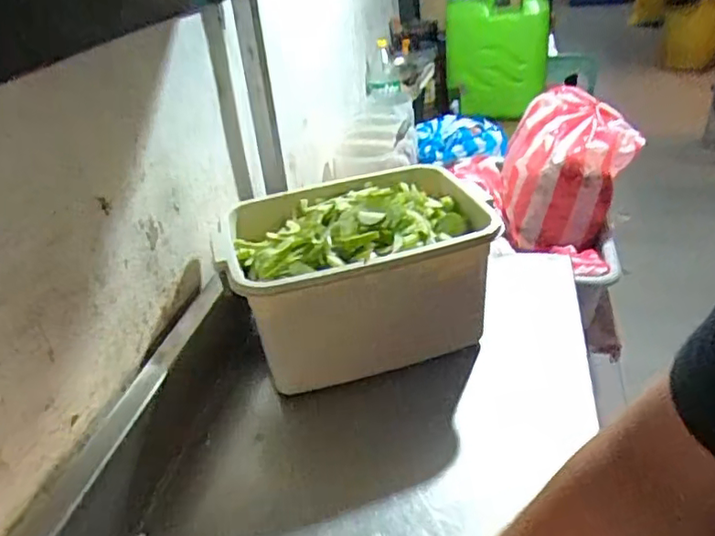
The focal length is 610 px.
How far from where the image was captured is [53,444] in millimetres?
552

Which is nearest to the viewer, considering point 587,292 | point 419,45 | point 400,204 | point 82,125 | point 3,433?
point 3,433

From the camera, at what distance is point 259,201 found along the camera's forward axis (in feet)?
2.608

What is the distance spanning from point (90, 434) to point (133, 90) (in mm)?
348

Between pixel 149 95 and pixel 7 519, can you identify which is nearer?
pixel 7 519

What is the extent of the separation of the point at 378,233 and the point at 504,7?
147.9cm

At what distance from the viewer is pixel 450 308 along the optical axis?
734 millimetres

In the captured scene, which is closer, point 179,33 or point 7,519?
point 7,519

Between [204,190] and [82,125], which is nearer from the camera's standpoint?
[82,125]

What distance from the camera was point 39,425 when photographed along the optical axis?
537 mm

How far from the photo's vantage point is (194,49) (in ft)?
2.404

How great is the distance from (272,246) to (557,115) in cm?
65.7

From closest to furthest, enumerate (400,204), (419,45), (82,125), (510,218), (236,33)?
(82,125), (400,204), (236,33), (510,218), (419,45)

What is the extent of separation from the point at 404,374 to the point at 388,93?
3.508ft

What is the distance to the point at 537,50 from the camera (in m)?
2.037

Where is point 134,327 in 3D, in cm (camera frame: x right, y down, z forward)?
(-24.7, 6.7, 67.4)

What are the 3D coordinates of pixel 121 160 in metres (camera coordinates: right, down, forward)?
(-0.245, -0.111, 0.628)

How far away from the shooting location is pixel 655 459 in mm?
370

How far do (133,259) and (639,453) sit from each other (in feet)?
1.717

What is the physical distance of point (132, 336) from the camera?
2.205 ft

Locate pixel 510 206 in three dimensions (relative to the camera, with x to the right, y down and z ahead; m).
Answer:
(0.296, -0.119, 1.171)

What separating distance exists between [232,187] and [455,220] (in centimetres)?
33.1

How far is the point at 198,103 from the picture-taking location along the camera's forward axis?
2.598ft
